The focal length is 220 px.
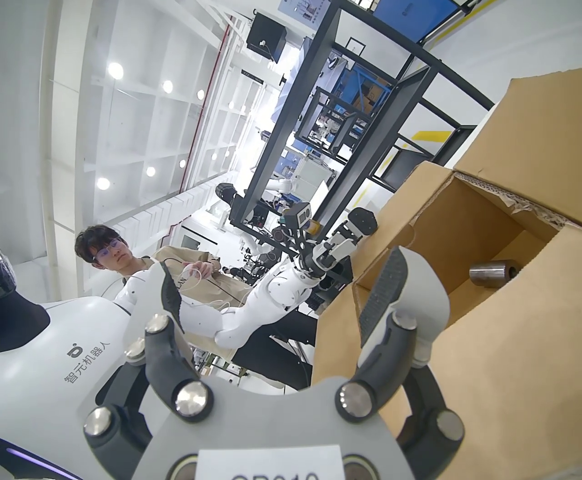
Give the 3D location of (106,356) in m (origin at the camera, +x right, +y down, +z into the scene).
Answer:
(-0.299, 0.188, 0.352)

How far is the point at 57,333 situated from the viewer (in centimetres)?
34.3

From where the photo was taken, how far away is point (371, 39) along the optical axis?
2.99 metres

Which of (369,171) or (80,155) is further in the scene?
(80,155)

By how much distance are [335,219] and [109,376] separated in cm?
74.5

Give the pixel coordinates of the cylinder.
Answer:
(494, 272)

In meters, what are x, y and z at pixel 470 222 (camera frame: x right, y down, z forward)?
(0.289, -0.031, 0.332)

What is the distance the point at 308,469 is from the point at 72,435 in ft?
1.43

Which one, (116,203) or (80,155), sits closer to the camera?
(80,155)

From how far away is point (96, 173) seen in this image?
3.41 metres

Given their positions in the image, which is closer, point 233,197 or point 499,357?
point 499,357

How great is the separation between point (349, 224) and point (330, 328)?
0.652 feet

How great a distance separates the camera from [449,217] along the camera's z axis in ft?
1.10

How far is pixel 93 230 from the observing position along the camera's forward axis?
1.05 m

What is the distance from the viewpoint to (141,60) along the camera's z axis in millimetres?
3098

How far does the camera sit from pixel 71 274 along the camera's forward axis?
11.303 ft

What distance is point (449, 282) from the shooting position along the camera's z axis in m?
0.39

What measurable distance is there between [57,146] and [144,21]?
2170 millimetres
